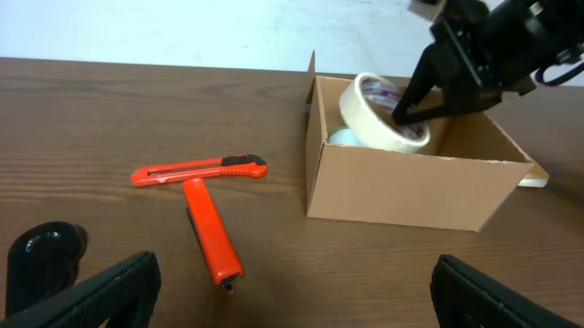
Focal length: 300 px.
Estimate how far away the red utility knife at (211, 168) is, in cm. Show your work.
Physical size ≈ 14.7 cm
Opposite edges: (131, 175), (266, 164)
Size in the image = √((266 - 131)² + (175 - 164)²) = 135 px
Distance = focal length · physical size / size in the image = 300 · 14.7 / 135 = 32.7 cm
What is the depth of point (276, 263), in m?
0.265
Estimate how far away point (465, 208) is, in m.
0.295
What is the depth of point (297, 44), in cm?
58.4
